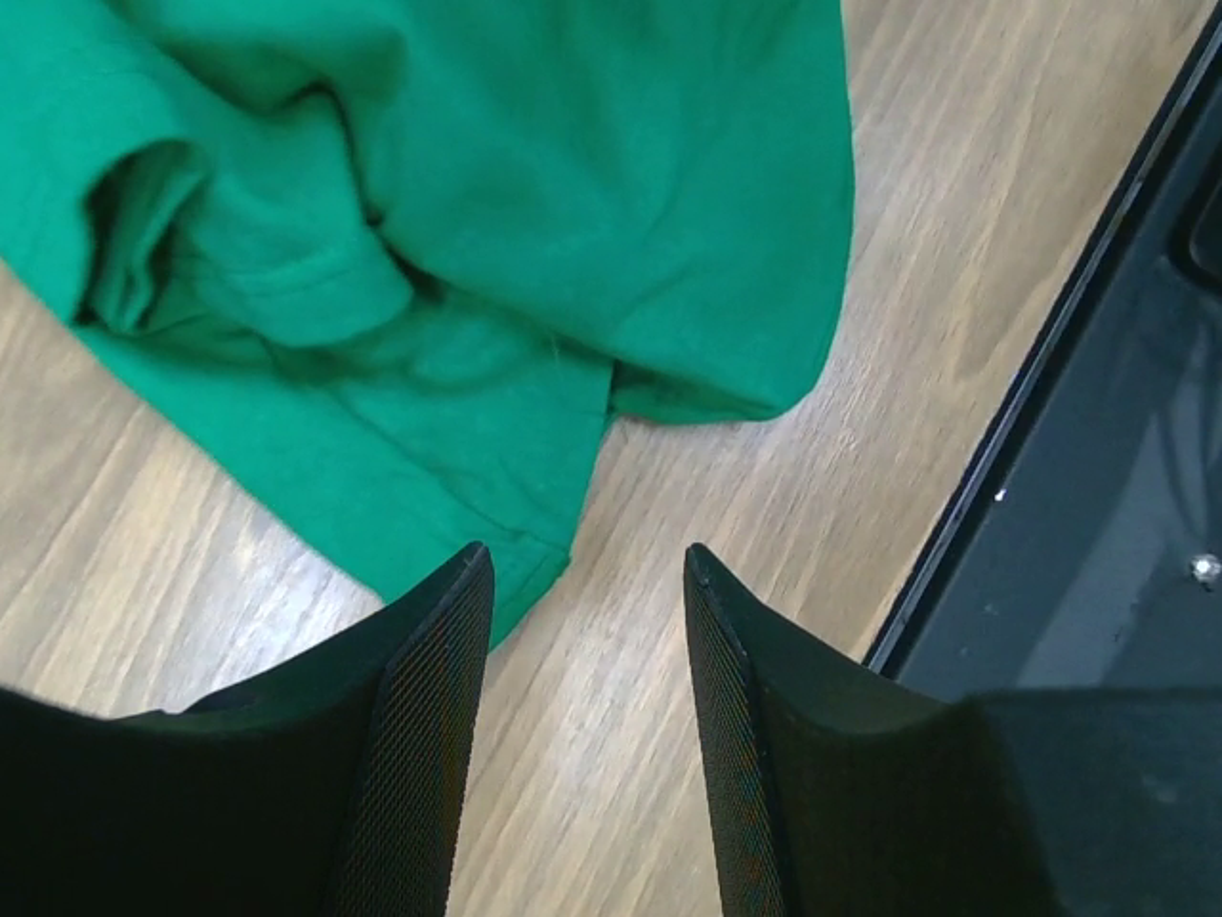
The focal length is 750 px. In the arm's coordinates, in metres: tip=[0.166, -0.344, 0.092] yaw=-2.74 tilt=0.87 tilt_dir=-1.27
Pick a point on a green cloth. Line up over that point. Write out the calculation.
Green cloth: at (388, 243)
Where the gripper would land: (569, 535)
Error right in the picture ≈ -0.042 m
Error up in the picture ≈ 0.070 m
Picture right, in the arm's axes = (cos(yaw), sin(yaw)) = (cos(-2.74), sin(-2.74)) = (-0.920, -0.391)
Picture up, in the arm's axes = (-sin(yaw), cos(yaw)) = (0.391, -0.920)
Move = error right · picture right + error up · picture up = -0.042 · (-0.920, -0.391) + 0.070 · (0.391, -0.920) = (0.066, -0.048) m
Goal = tip + move = (0.166, -0.344) + (0.066, -0.048) = (0.232, -0.392) m
Distance to move = √(0.066² + (-0.048)²) = 0.082 m
Lined up before the move (within 0.02 m)? 0.082 ≥ 0.02, so no
